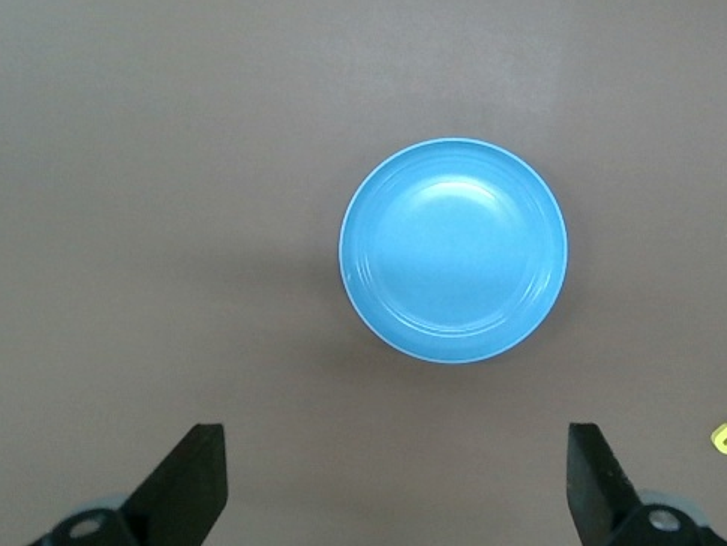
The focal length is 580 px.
Distance from the jaw tips to the blue plate at 453,252 along the approach axis?
1: 12.9 cm
2: 7.7 cm
3: 21.4 cm
4: 35.7 cm
-> 4
How far across, left or right, is the blue plate at 453,252 from the jaws?
1: 2.6 cm to the left
2: 2.6 cm to the right
-> 2
